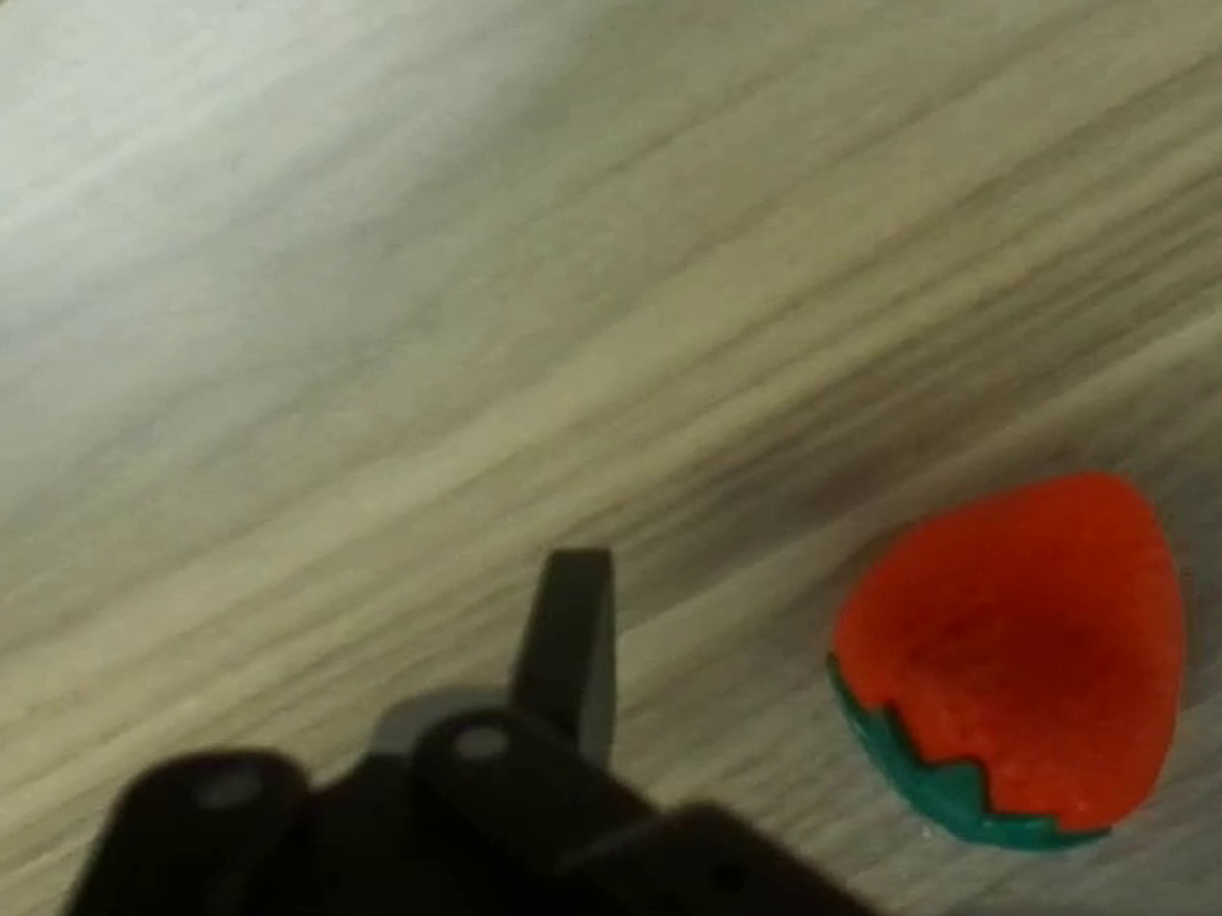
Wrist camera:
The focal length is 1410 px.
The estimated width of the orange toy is 4 cm.
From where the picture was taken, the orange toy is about 17 cm away.
